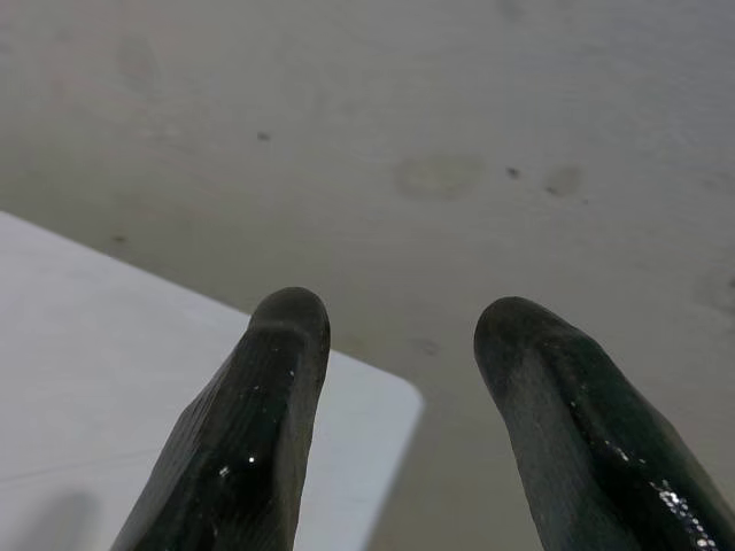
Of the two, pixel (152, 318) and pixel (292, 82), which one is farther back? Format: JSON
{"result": "pixel (292, 82)"}
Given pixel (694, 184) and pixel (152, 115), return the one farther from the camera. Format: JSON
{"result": "pixel (152, 115)"}
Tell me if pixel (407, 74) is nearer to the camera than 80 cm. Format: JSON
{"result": true}
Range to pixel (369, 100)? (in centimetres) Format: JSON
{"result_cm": 39.8}
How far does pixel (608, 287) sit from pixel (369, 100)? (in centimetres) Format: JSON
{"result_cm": 25.2}
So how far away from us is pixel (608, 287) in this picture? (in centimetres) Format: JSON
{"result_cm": 37.7}
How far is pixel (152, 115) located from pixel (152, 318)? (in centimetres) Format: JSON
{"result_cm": 25.7}
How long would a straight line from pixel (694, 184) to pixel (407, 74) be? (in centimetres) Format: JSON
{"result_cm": 23.1}
